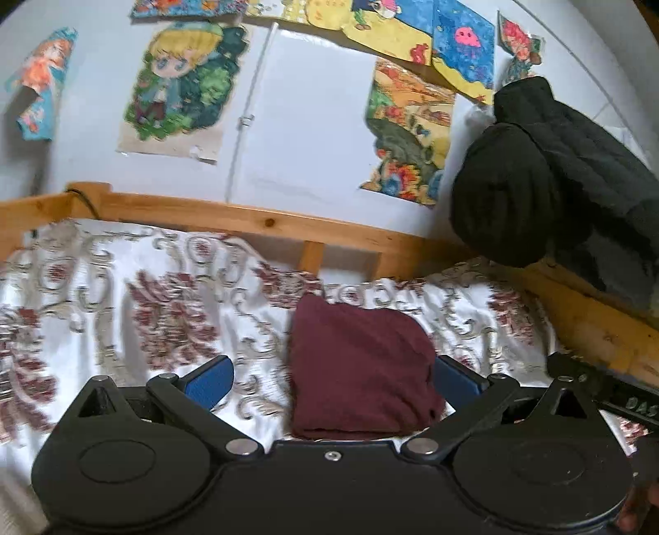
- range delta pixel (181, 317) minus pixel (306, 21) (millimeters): -140
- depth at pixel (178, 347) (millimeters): 385
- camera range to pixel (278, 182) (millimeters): 694
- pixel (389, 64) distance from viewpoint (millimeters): 662
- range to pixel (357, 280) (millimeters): 775
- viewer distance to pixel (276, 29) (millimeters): 557
